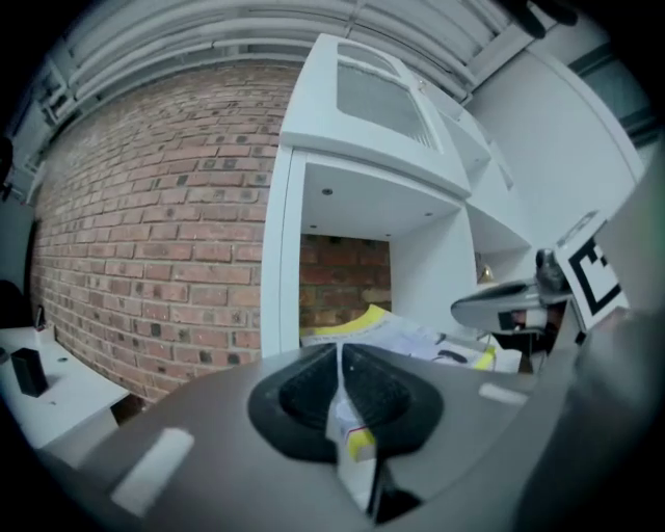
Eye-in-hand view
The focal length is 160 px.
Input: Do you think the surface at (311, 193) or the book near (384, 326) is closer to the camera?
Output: surface at (311, 193)
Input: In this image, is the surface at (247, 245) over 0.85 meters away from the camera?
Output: no
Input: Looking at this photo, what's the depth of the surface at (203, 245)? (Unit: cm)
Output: 35.9
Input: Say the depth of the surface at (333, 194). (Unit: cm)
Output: 20.6
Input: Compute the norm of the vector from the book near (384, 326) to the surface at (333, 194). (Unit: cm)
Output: 25.0
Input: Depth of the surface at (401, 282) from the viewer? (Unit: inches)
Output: 14.6
